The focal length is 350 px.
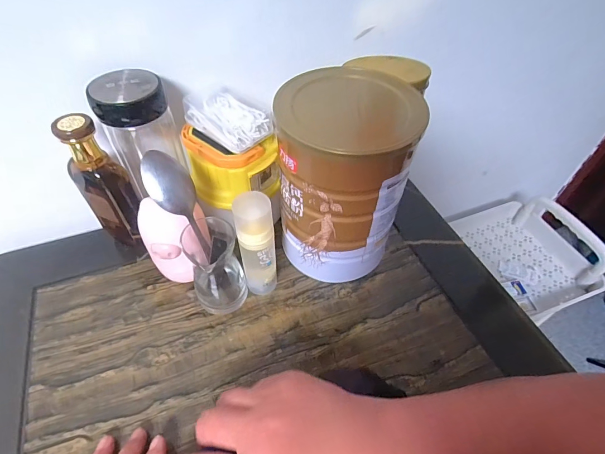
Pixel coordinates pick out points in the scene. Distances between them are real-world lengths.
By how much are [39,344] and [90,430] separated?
0.353ft

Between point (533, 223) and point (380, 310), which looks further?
point (533, 223)

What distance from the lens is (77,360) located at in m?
0.337

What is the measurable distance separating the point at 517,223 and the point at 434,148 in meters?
0.314

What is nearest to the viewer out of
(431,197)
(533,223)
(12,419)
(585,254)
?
(12,419)

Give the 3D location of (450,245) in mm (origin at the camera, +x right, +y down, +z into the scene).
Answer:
(184, 24, 435)

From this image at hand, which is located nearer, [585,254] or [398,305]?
[398,305]

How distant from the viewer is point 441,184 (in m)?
1.046

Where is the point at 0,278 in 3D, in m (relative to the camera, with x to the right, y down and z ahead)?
(-0.338, 0.058, 0.390)

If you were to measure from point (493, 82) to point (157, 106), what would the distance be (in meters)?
0.786

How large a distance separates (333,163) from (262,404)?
193 mm

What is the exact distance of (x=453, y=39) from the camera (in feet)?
2.760

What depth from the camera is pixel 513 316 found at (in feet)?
1.240

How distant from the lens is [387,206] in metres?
0.322

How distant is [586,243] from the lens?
673mm

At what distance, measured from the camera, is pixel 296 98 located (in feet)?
0.979

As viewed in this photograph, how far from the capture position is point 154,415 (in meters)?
0.309

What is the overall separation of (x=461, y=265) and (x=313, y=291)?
183 mm

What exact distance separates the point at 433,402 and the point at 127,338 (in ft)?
0.957

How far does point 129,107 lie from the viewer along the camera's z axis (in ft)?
1.035

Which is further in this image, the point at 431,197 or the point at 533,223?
the point at 431,197

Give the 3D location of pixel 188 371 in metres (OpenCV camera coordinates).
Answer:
(-0.110, 0.139, 0.336)

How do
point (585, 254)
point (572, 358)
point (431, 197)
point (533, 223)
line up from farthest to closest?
point (572, 358)
point (431, 197)
point (533, 223)
point (585, 254)
